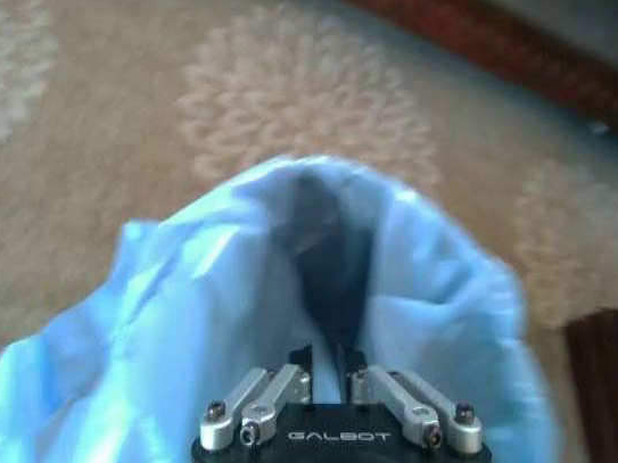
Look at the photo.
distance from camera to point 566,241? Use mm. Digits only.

695

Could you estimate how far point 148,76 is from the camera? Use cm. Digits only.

54.9

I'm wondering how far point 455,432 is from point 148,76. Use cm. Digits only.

56.3

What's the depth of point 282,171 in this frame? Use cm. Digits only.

23.0

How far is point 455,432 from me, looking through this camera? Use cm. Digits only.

11.5

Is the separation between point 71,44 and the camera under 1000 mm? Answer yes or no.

Yes.

